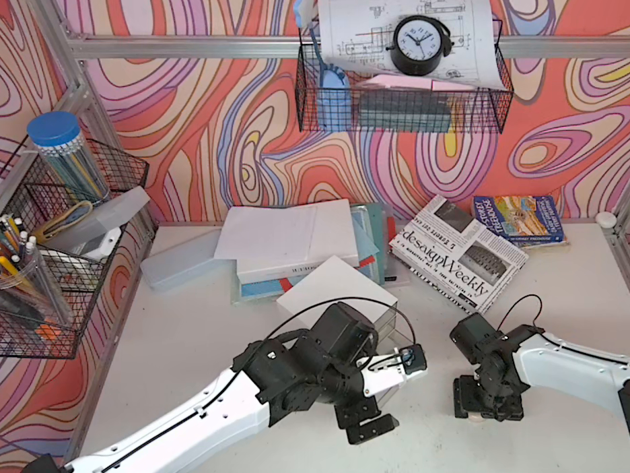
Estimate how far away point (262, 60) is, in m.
0.958
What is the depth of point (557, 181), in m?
1.183
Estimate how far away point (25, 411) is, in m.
0.823
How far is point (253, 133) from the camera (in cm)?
108.2
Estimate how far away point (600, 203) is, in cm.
124.4
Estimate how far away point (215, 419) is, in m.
0.477
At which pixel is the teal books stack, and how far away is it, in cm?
(376, 247), 111.6 cm
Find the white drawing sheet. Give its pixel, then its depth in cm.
(355, 28), 85.3 cm
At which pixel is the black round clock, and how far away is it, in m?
(420, 43), 0.812 m
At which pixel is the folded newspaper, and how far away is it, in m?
(447, 246), 1.086 m
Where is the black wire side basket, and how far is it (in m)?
(23, 276), 0.622 m
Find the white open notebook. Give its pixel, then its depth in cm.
(262, 241), 111.3 cm
